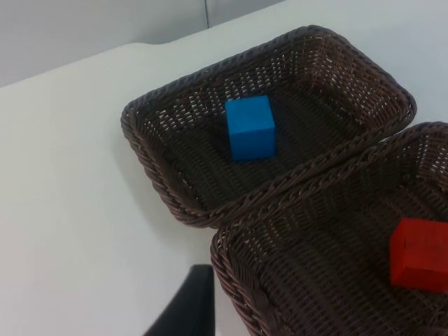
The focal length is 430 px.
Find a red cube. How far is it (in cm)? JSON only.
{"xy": [418, 241], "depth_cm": 38.5}
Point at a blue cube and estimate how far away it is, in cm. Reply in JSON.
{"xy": [250, 126], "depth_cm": 46.2}
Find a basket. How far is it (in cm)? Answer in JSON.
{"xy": [337, 104], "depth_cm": 54.4}
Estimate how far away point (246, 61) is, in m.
0.53
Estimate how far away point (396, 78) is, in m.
0.59
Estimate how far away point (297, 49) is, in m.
0.55
